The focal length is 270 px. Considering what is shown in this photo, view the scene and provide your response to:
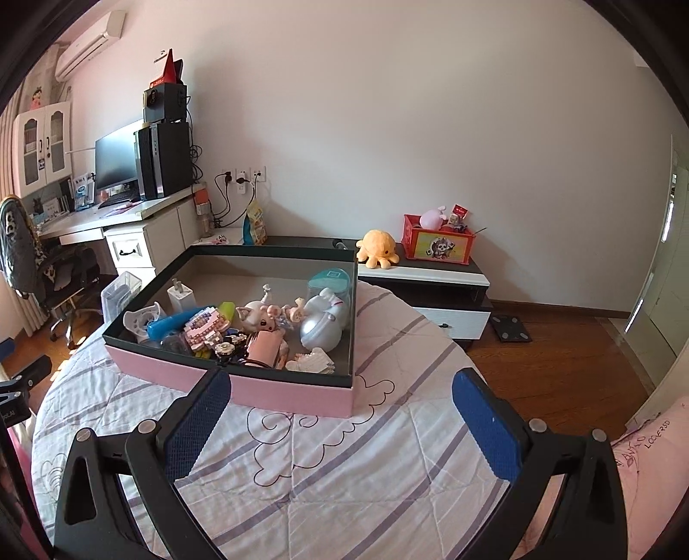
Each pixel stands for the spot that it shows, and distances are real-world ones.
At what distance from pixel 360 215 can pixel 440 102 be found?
0.736 metres

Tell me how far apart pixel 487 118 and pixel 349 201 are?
88.1 centimetres

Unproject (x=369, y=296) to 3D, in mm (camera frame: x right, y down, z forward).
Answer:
(43, 1, 381)

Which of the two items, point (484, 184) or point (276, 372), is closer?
point (276, 372)

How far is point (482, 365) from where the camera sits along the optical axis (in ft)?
3.845

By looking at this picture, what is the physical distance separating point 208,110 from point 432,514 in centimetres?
162.8

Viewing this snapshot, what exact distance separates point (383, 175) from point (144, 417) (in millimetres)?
1301

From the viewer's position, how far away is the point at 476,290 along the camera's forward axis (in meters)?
1.104

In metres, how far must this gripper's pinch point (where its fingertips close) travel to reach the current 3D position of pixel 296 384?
0.085

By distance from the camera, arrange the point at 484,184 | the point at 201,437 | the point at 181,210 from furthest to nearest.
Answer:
the point at 484,184
the point at 181,210
the point at 201,437

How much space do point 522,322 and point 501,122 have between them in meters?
1.243

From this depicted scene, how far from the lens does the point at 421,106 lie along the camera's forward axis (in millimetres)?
995

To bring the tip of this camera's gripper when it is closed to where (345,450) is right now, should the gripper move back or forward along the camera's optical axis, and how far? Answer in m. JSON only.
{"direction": "forward", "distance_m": 0.063}

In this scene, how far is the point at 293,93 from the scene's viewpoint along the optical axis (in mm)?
995

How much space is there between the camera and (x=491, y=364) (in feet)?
3.853

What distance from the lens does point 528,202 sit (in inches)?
46.32

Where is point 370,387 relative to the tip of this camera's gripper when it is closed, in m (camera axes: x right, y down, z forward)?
(0.030, 0.054, 0.120)

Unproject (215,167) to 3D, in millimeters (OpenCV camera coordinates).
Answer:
(-662, -684, 1198)

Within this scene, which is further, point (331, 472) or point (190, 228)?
point (190, 228)

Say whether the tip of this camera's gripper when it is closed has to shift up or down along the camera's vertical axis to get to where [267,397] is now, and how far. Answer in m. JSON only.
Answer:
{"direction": "down", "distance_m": 0.052}

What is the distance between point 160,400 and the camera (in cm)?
21.2

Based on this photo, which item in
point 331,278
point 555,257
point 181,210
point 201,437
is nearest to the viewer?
point 201,437

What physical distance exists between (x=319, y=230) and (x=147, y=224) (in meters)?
0.861

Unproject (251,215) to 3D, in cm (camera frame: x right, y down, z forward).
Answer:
(-41.4, -37.6, 116.9)

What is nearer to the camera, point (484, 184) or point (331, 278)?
point (331, 278)

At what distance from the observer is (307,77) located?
94.6 centimetres

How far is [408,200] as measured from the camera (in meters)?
1.255
